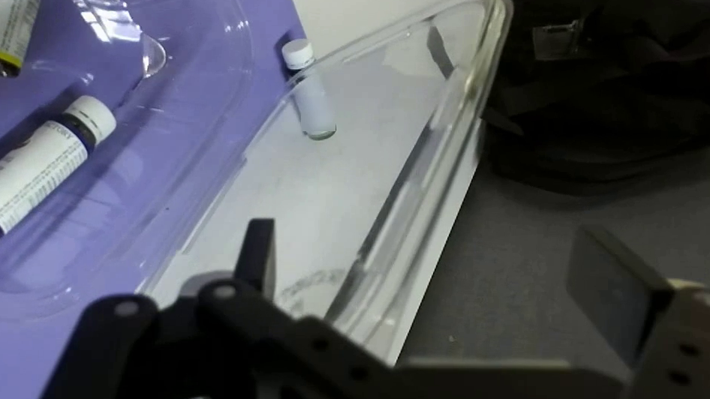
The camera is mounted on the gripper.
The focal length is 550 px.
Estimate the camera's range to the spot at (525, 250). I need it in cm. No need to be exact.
~74 cm
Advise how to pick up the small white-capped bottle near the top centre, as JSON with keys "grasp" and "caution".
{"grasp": "Close the jaws gently around opposite sides of the bottle's body", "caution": "Avoid hitting the rim of the clear container and do not squeeze hard"}
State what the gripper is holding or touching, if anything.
The gripper's jaws are open and not holding anything.
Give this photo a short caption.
Robot gripper over clear containers and bottles
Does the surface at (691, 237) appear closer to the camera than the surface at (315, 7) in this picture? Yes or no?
no
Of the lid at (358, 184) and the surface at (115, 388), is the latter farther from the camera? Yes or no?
no
